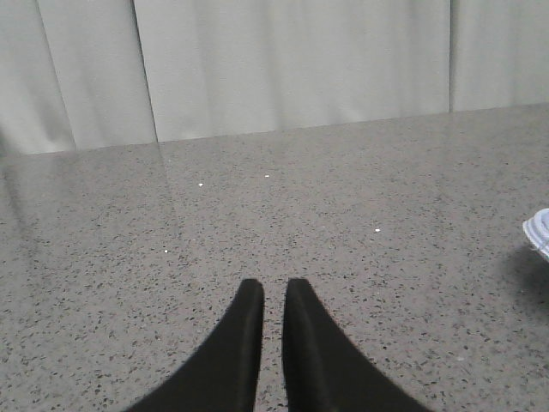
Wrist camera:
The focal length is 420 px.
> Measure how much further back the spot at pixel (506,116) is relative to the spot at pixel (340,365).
Looks like 513mm.
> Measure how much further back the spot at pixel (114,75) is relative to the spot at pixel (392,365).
Looks like 390mm.
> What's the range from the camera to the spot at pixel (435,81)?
Somewhere near 627mm.
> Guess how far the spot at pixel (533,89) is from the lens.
Its depth is about 636mm.
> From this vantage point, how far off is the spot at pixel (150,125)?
Close to 631mm.
